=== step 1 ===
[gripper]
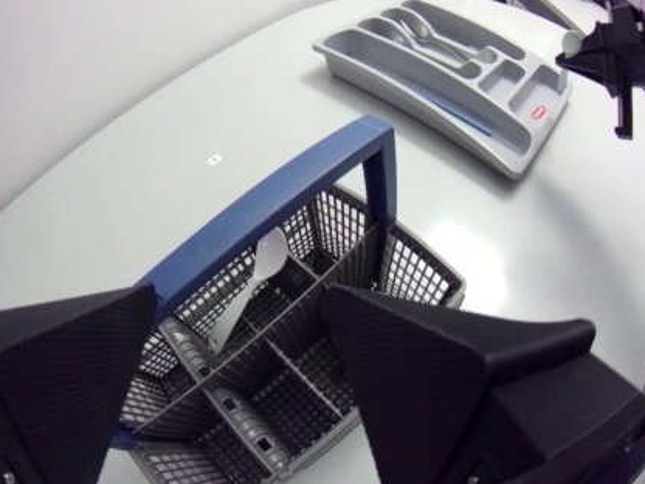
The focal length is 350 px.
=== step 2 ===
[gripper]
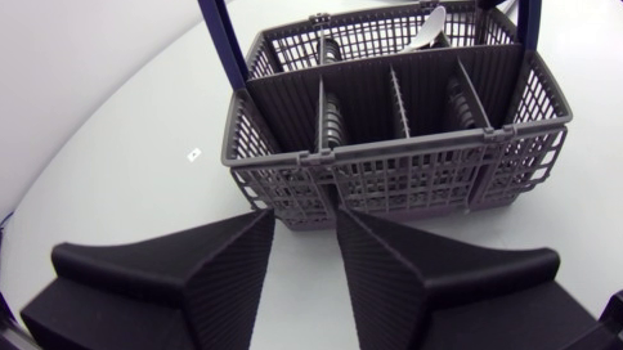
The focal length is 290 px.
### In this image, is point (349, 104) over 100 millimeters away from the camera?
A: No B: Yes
B

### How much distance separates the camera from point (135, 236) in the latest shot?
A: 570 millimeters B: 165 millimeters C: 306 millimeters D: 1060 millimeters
C

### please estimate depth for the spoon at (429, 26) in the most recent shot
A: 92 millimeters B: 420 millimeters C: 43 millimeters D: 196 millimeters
D

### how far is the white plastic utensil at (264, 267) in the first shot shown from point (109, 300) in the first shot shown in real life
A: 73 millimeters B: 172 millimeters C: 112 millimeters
B

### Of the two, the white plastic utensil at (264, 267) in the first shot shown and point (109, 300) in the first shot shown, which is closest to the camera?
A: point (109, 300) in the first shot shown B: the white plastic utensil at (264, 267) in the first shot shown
A

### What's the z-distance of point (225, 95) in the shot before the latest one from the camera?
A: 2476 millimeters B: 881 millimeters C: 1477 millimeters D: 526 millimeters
D

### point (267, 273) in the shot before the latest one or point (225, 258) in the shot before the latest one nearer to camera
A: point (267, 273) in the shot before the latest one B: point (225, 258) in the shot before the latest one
B

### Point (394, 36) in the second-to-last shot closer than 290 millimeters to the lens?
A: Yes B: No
B

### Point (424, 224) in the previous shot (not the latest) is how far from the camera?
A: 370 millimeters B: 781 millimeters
A

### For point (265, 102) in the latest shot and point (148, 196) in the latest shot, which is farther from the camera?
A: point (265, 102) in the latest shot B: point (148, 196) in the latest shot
B

